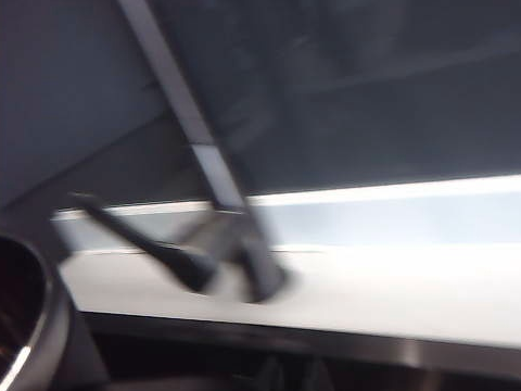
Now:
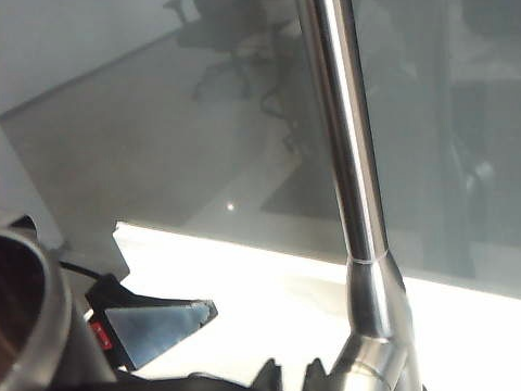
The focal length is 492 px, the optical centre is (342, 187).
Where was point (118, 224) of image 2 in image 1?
[56, 211]
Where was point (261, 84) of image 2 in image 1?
[128, 53]
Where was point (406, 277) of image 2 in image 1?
[269, 197]
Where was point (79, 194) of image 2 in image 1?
[23, 191]
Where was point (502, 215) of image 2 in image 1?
[312, 121]
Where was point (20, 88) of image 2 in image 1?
out of view
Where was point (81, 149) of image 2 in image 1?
[18, 146]
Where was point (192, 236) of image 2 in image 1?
[112, 206]
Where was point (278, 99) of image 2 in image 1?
hidden
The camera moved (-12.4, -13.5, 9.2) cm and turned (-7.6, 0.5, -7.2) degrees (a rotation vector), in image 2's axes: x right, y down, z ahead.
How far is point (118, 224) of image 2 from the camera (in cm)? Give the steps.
Same point in image 1: (56, 211)
Lens distortion: small
Corrected for the turn = (56, 211) rotated by (7.6, -0.5, 7.2) degrees = (52, 109)
Parallax in y = 109 − 224 = -115 px
Pixels from centre = 109 − 187 = -78 px
Depth = (focal length × move down − pixels from centre × move ahead) / parallax = (492 × (-13.5) − (-78) × 9.2) / (-115) = (-6642 − (-717.6)) / (-115) = -5924.4 / (-115) = 51.5 cm
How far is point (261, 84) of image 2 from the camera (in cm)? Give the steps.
Same point in image 1: (128, 53)
Lens distortion: small
Corrected for the turn = (128, 53) rotated by (7.6, -0.5, 7.2) degrees = (136, -49)
Parallax in y = -49 − 84 = -133 px
Pixels from centre = -49 − 187 = -236 px
Depth = (focal length × move down − pixels from centre × move ahead) / parallax = (492 × (-13.5) − (-236) × 9.2) / (-133) = (-6642 − (-2171.2)) / (-133) = -4470.8 / (-133) = 33.6 cm
